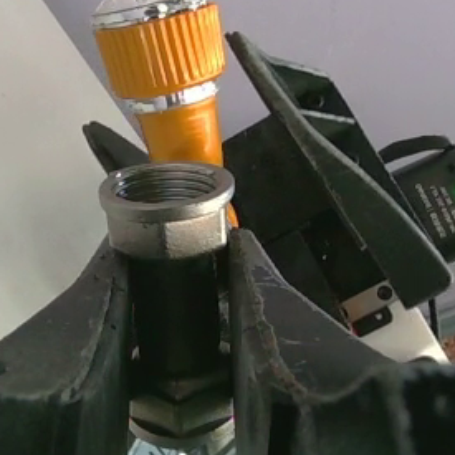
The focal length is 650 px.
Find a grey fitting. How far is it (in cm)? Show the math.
Pixel: (164, 209)
Edges: (105, 210), (225, 210)
Size in pixels = 225 − 105 = 120 px
Actual size ≈ 2.3 cm
Distance = focal length × actual size / size in pixels = 650 × 2.3 / 120 = 12.5 cm
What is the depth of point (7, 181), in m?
0.596
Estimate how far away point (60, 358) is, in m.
0.078
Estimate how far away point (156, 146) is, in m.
0.205
